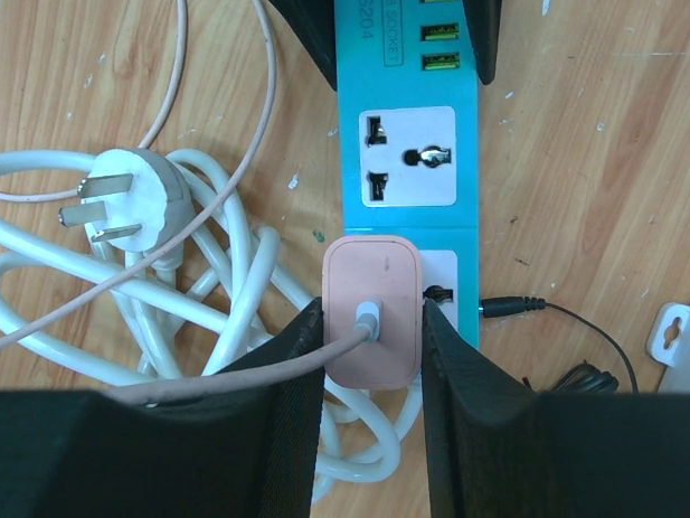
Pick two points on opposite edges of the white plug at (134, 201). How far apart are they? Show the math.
Actual span: about 3.3 cm
Opposite edges: (107, 241), (164, 158)
Apparent span = sqrt((164 - 107)^2 + (241 - 158)^2) = 101 px
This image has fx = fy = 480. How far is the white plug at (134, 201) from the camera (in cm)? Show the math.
Depth = focal length * actual span / apparent span = 480 * 3.3 / 101 = 15.7 cm
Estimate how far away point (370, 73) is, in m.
0.165
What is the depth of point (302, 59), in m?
0.196
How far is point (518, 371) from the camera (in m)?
0.215
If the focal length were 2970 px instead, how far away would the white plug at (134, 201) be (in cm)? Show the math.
Depth = focal length * actual span / apparent span = 2970 * 3.3 / 101 = 97.0 cm
